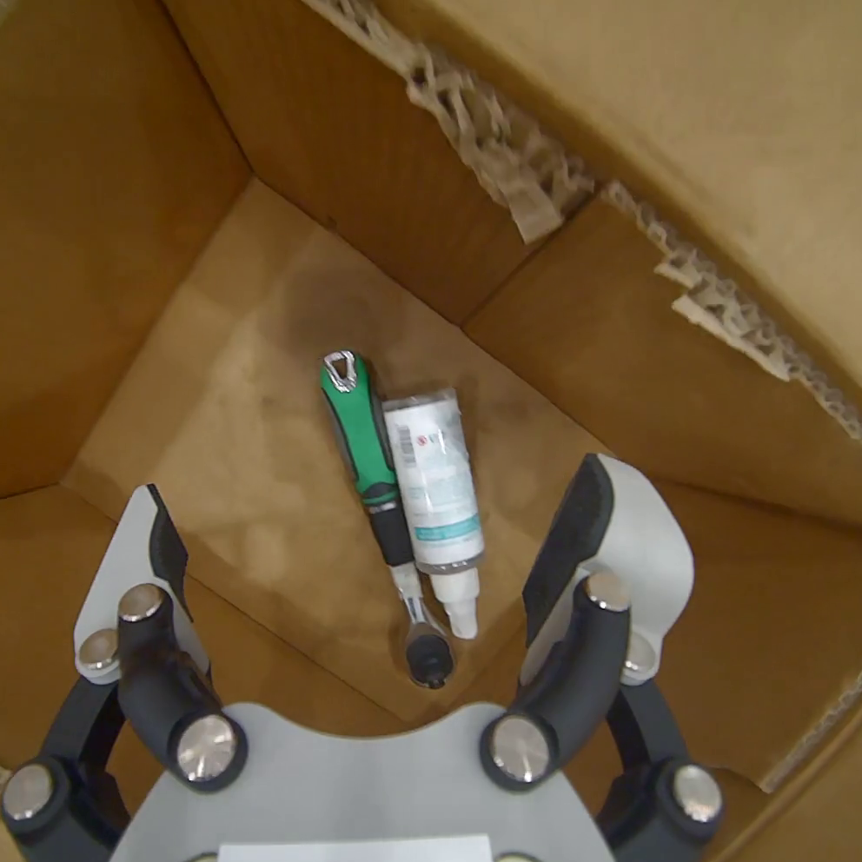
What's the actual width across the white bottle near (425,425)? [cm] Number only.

3.6

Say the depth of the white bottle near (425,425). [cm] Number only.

20.9

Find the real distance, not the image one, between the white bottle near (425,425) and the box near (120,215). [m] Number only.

0.161

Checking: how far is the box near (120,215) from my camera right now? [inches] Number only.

6.8

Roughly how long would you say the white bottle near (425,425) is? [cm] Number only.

13.6

